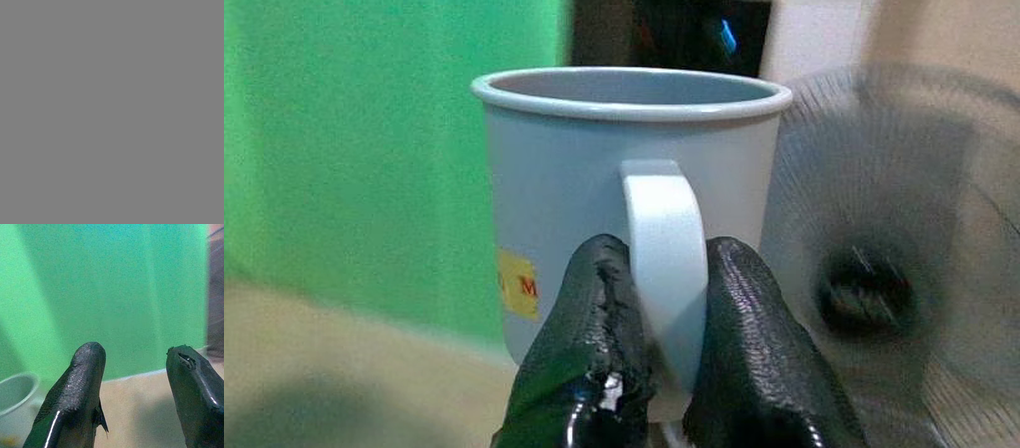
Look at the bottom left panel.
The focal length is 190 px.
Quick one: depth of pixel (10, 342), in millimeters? 329
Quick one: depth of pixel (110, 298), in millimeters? 302
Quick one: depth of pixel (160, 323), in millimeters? 327
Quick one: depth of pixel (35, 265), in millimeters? 276
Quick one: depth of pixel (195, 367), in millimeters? 70
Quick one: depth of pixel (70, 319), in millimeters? 315
